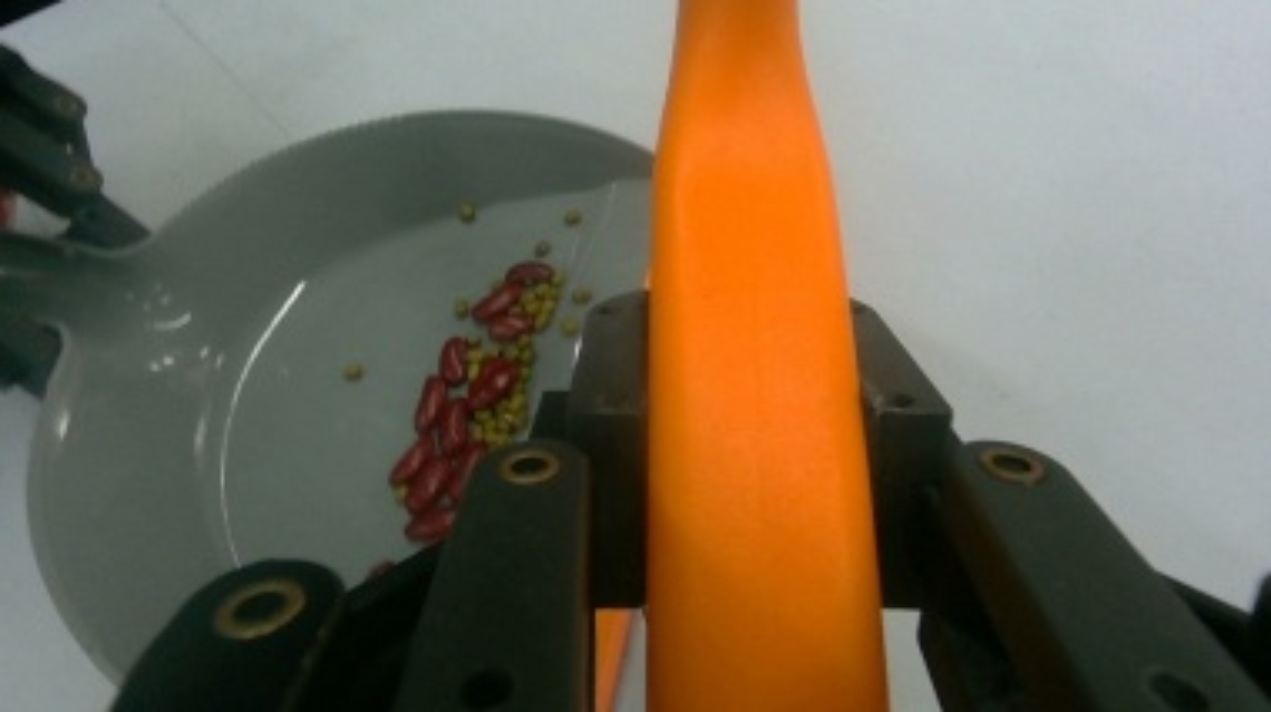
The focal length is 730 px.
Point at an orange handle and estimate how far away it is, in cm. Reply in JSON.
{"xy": [764, 569], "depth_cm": 7.0}
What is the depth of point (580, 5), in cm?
31.5
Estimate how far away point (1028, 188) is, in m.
0.229
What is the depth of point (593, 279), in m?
0.230
